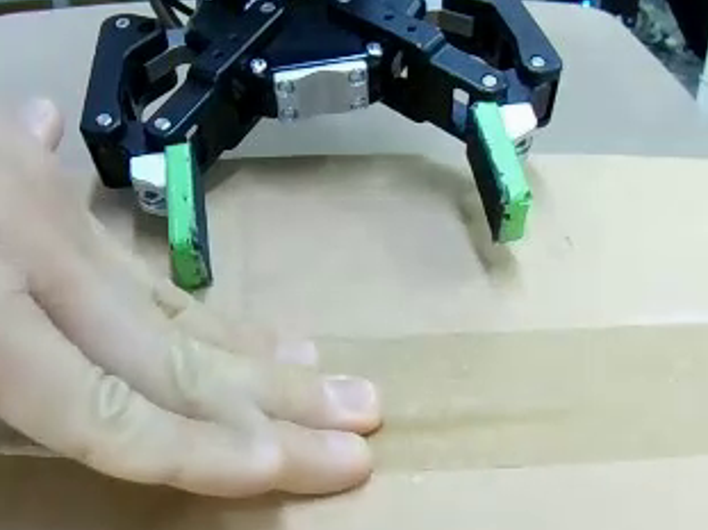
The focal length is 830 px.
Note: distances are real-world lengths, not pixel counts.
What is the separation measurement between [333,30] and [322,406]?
0.14m

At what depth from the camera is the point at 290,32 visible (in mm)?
269

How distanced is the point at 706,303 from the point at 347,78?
0.13m

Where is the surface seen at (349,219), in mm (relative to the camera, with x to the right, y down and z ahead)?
(-1, -15, 264)

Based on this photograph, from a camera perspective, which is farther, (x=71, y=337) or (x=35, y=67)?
(x=35, y=67)

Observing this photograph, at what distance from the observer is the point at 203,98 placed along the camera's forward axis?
24.6 cm

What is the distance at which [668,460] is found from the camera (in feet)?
0.59

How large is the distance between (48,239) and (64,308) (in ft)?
0.04

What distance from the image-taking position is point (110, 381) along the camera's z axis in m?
0.15

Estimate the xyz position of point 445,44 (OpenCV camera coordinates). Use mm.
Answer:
(30, -71, 259)

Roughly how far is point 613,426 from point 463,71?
0.384 ft

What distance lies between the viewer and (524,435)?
0.637 ft

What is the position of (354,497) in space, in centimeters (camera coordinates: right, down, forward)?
(0.1, 5.1, 17.7)

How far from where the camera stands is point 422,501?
174mm

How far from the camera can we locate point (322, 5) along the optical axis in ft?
0.91

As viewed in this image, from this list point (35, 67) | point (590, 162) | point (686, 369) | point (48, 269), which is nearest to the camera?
point (48, 269)

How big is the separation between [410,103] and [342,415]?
12.8cm

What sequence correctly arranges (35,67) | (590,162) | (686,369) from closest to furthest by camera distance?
(686,369) < (590,162) < (35,67)

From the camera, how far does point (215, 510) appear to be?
0.567 feet

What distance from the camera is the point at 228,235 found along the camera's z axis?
0.842ft

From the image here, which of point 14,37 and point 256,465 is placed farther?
point 14,37

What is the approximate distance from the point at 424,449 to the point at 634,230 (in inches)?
4.75
